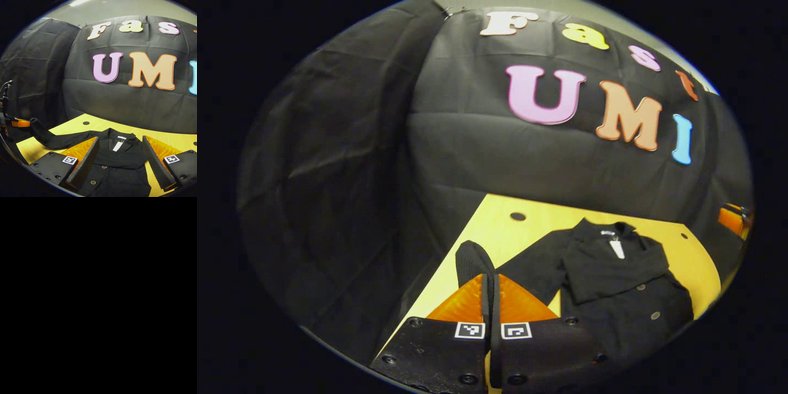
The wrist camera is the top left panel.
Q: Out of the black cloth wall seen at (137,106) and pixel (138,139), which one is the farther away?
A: the black cloth wall seen at (137,106)
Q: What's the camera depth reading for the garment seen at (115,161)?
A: 30.4 cm
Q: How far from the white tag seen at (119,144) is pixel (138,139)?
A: 11.9 cm
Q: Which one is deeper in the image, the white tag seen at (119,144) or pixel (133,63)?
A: pixel (133,63)
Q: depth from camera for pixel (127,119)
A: 69.1 cm
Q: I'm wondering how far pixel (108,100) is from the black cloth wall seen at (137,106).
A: 25.6 cm
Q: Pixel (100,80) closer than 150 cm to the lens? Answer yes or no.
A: yes
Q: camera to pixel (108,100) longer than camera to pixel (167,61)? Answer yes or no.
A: yes
